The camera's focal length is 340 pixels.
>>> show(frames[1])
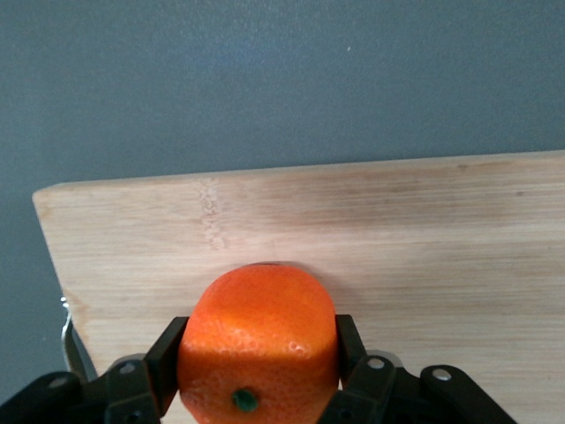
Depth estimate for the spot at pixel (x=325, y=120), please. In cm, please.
Around 15.5 centimetres.
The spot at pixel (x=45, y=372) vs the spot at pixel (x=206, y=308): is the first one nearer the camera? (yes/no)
No.
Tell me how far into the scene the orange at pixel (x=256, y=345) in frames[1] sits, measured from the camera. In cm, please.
Around 12.1 centimetres.
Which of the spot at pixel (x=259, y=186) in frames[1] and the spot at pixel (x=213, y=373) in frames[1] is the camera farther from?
The spot at pixel (x=259, y=186) in frames[1].
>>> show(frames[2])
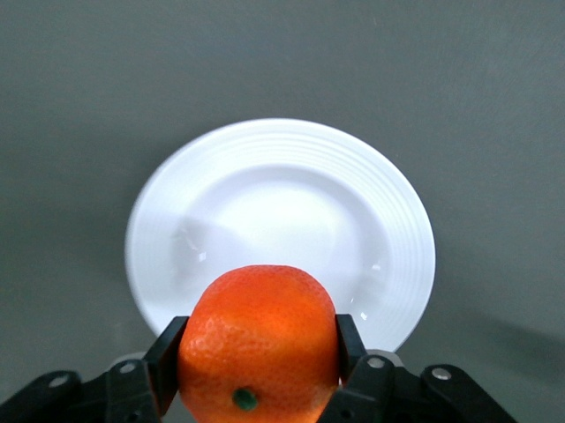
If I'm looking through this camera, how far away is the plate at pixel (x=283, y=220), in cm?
Around 25.9 centimetres.
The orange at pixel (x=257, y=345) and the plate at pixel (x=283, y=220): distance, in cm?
Around 14.6 centimetres.
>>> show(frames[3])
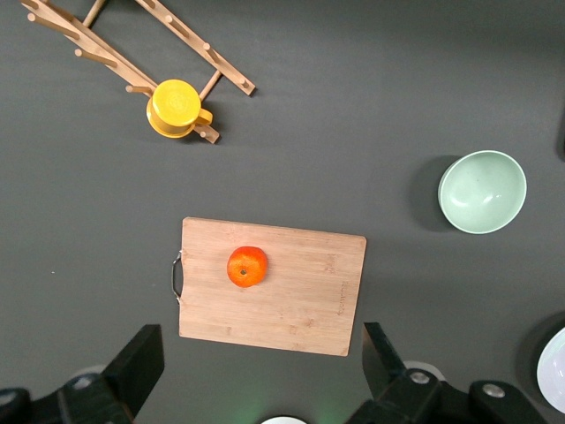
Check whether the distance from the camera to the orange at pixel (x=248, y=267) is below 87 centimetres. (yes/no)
Yes.
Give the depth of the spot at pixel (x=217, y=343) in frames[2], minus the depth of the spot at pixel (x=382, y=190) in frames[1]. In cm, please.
-2.9 centimetres.
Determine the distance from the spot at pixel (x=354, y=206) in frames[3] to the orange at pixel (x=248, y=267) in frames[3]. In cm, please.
Around 21.4 centimetres.
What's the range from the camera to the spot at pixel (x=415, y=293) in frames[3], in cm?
Around 63.7 centimetres.
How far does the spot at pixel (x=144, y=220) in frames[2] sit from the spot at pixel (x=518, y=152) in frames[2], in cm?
Around 27.4 centimetres.
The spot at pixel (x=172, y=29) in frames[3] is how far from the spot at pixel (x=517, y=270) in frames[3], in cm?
Around 71.9 centimetres.
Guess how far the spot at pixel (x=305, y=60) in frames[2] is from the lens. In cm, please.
Around 22.8 centimetres.
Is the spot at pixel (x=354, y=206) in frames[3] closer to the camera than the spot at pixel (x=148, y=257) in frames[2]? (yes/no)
No.
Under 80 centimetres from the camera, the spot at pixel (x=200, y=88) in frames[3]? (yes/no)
Yes.
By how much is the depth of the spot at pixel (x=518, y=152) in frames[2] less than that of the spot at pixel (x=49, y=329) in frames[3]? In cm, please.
44.7 centimetres.
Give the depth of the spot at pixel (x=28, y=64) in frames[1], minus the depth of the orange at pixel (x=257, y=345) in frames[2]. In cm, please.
4.3 centimetres.
